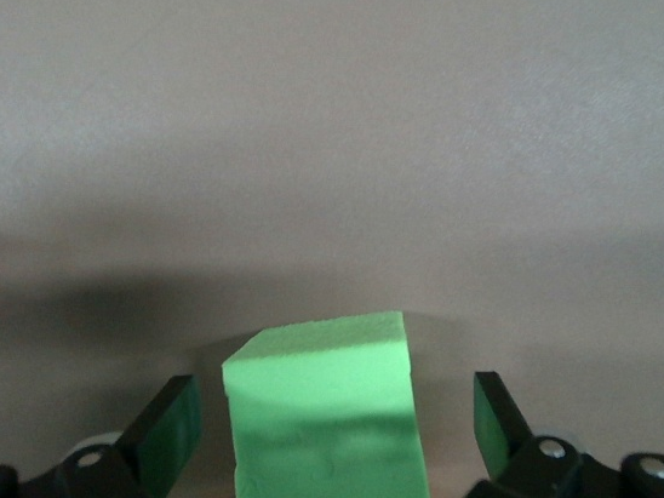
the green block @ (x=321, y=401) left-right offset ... 0.003 m left
